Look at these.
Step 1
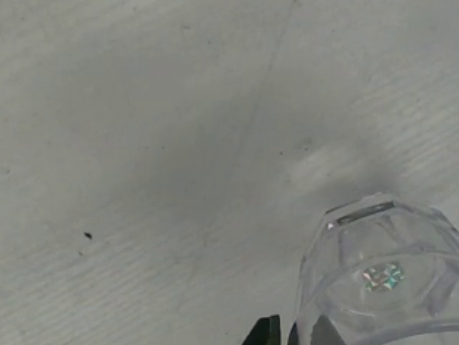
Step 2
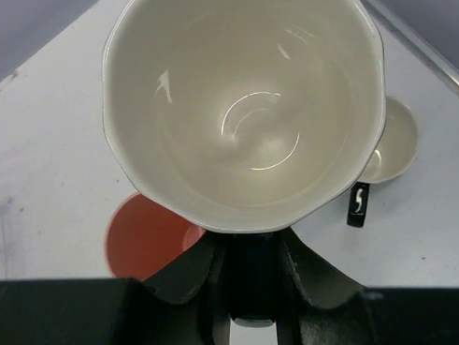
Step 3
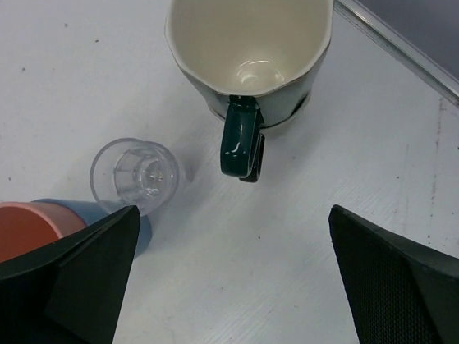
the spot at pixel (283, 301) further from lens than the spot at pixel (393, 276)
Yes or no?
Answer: yes
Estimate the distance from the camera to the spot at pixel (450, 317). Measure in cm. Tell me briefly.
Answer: It's about 6.7 centimeters away.
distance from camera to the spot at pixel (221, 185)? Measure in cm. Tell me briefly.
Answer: Its depth is about 35.0 centimeters.
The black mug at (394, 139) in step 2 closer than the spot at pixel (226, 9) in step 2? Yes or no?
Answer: no
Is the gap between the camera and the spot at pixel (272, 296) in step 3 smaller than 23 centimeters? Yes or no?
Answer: no
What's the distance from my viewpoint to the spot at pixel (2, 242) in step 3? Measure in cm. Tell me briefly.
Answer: Depth: 24.0 centimeters.
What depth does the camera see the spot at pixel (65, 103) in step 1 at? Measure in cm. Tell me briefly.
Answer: The depth is 19.7 centimeters.
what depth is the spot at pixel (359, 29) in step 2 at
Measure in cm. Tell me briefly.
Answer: Close to 10.4 centimeters.
